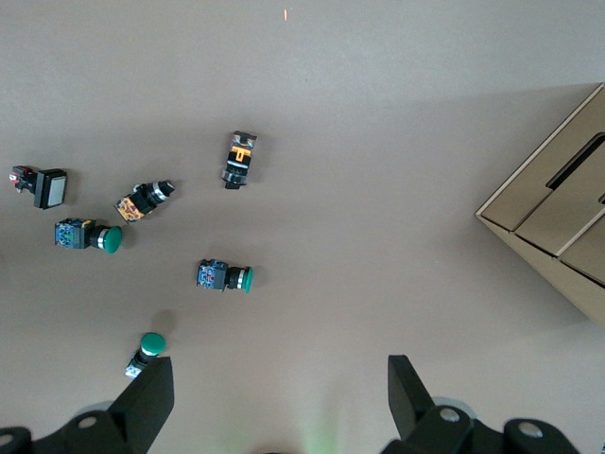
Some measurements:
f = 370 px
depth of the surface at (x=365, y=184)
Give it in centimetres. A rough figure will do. 53 centimetres
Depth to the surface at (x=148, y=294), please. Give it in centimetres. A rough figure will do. 56 centimetres
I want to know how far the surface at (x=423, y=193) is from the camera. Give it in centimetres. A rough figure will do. 54 centimetres
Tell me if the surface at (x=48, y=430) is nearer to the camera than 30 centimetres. no
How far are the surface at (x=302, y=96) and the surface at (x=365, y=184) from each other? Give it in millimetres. 151 millimetres
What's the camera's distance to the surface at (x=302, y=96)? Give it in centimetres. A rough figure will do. 48 centimetres
